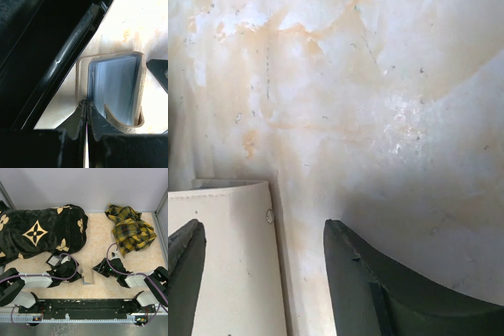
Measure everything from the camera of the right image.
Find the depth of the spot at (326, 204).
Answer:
15.4 centimeters.
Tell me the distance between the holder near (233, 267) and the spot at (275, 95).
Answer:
8.0 centimeters.
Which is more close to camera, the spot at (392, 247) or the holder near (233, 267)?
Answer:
The spot at (392, 247).
